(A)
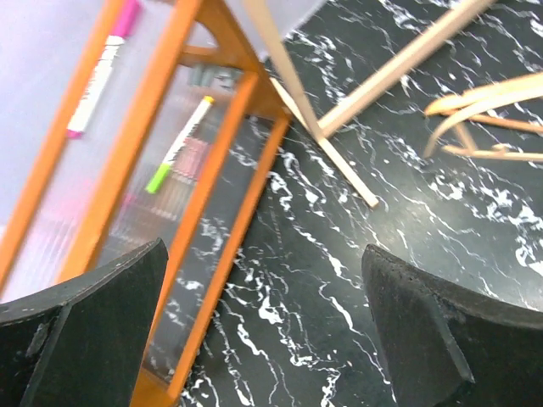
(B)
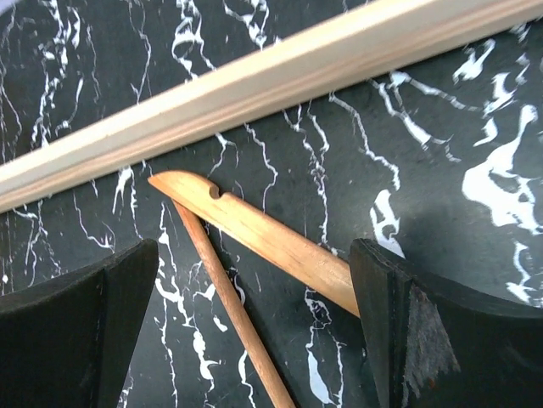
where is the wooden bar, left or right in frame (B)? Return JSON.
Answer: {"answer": "right"}
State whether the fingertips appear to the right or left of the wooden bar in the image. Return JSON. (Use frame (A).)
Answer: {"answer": "right"}
